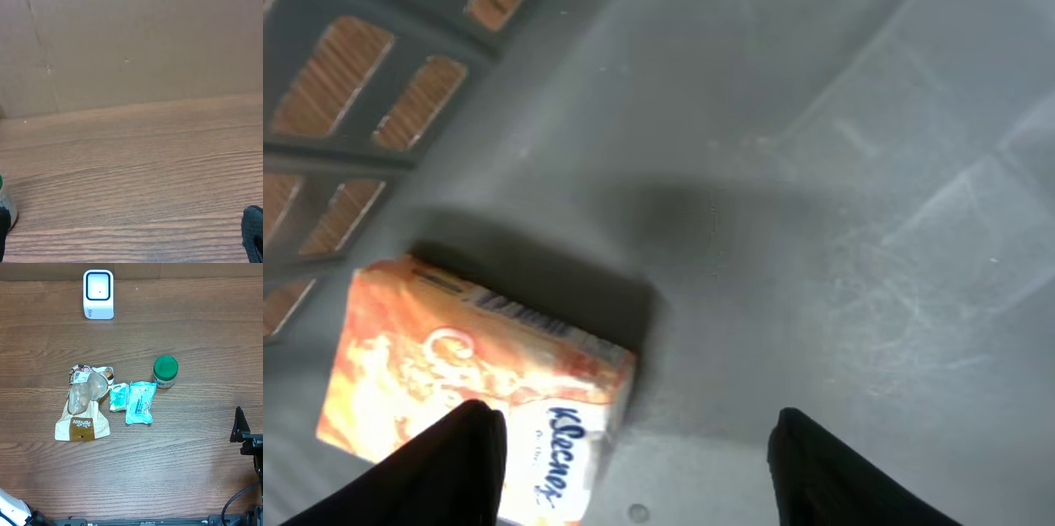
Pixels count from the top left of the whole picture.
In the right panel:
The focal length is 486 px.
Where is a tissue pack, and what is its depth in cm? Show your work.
Location: (454, 371)
Edges: (340, 337), (604, 450)
Size in the image = sqrt((604 - 340)^2 + (450 - 337)^2) = 287 px
True size ≈ 7.4 cm
Distance from the camera = focal length * true size / size in the image = 486 * 7.4 / 287 = 12.5 cm
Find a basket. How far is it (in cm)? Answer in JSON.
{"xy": [870, 170], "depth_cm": 11.9}
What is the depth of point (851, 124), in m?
0.118
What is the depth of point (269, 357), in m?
0.150
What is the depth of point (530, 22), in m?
0.125
